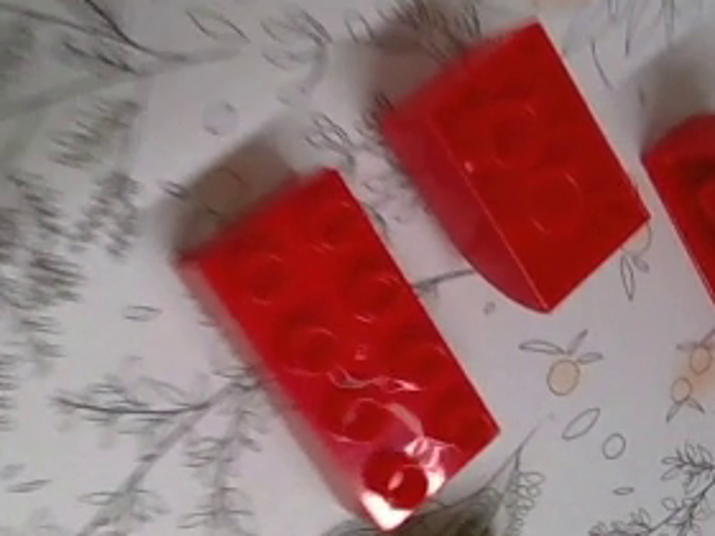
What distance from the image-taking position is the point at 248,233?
175mm

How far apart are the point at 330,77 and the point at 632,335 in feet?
0.309

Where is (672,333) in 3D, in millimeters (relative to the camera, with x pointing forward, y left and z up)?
(240, -75, -16)

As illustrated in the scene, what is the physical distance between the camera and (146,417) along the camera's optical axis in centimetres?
18.6

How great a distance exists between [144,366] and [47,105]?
0.051 metres

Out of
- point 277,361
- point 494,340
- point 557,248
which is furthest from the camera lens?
point 494,340

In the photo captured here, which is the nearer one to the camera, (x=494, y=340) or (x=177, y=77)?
(x=177, y=77)

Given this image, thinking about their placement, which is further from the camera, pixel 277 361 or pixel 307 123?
pixel 307 123

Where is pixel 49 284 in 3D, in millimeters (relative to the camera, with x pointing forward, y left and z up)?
(178, 56, -3)

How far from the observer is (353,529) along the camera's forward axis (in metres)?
0.206

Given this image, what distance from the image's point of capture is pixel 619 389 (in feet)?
0.766

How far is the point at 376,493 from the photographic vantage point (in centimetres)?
18.5

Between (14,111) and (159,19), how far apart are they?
0.032 m

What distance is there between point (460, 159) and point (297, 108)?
0.113ft

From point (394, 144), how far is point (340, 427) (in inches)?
2.26

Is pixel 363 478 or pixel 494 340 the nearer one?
pixel 363 478

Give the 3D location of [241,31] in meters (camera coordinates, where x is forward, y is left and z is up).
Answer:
(0.192, 0.022, 0.045)

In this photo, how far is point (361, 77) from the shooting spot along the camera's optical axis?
0.203 metres

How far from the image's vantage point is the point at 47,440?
0.178 meters

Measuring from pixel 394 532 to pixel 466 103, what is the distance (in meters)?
0.090

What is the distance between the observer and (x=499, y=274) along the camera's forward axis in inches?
7.89

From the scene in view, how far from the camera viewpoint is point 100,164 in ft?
0.595

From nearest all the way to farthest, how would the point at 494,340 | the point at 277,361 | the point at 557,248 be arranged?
the point at 277,361 < the point at 557,248 < the point at 494,340
